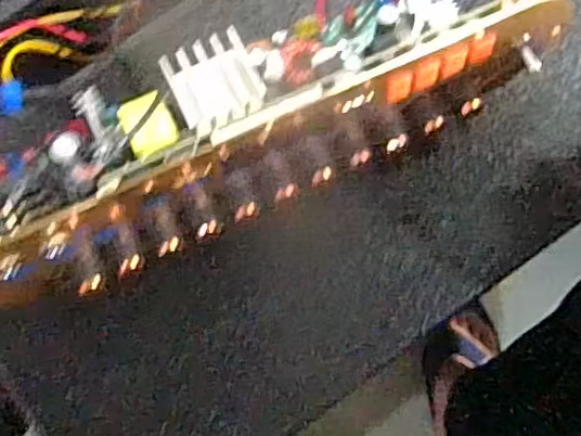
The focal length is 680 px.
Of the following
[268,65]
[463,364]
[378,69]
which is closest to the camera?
[378,69]

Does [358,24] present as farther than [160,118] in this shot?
Yes

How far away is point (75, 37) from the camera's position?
1.317 ft

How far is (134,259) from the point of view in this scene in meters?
0.303

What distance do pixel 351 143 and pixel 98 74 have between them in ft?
0.456

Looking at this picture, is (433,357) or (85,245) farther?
(433,357)

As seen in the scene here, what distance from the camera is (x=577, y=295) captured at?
0.574 m

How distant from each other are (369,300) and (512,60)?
14.8 centimetres

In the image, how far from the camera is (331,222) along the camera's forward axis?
387 mm

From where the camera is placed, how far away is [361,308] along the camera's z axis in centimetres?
38.8

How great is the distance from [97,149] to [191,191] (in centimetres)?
4.6

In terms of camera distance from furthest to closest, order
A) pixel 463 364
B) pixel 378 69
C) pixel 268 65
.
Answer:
1. pixel 463 364
2. pixel 268 65
3. pixel 378 69

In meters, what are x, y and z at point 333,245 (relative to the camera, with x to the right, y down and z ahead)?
(0.024, 0.016, 0.390)

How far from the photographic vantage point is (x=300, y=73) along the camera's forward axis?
0.331 meters

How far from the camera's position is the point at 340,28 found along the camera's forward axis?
0.345 meters

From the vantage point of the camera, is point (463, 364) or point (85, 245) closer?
point (85, 245)

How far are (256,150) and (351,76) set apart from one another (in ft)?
0.179

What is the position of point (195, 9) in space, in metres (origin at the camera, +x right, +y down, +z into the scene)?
(-0.051, -0.113, 0.362)

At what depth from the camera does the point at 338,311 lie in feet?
1.287

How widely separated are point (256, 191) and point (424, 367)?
0.626m

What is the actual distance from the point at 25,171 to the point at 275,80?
0.129 meters

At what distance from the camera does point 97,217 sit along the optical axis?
306 millimetres

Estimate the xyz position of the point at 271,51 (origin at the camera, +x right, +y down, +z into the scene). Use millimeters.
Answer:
(-9, -82, 334)
